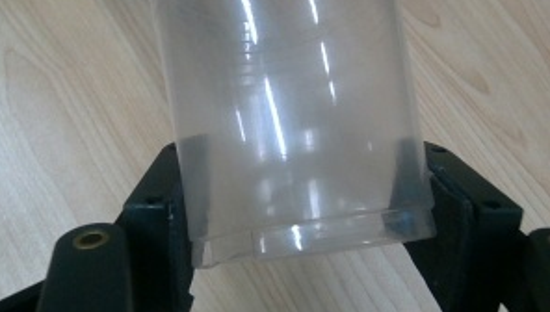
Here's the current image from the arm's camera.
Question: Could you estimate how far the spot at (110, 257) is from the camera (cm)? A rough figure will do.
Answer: 6

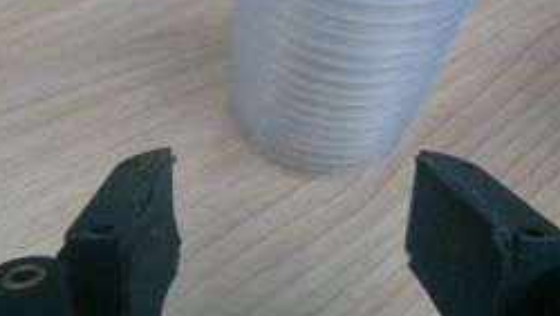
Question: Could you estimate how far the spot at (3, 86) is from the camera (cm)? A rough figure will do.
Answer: 19

